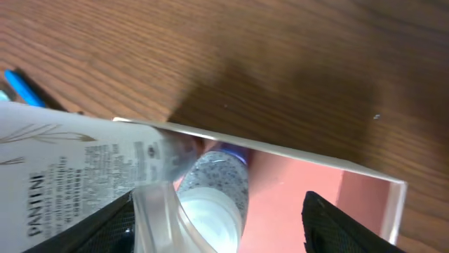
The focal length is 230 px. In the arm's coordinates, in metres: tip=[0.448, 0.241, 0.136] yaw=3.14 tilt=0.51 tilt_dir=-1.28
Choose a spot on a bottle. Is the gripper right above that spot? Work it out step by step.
Bottle: at (215, 178)
Where the gripper would land: (233, 187)
Offset right in the picture: about -0.012 m
Offset up in the picture: about 0.004 m
Picture right, in the arm's axes = (cos(yaw), sin(yaw)) = (cos(3.14), sin(3.14)) = (-1.000, 0.002)
Picture up, in the arm's axes = (-sin(yaw), cos(yaw)) = (-0.002, -1.000)
Move = offset right * picture right + offset up * picture up = -0.012 * (-1.000, 0.002) + 0.004 * (-0.002, -1.000) = (0.012, -0.004) m
New position = tip + move = (0.448, 0.241) + (0.012, -0.004) = (0.460, 0.237) m
Distance to move = sqrt(0.012^2 + (-0.004)^2) = 0.013 m
Lined up (within 0.02 m)? 0.013 < 0.02, so yes
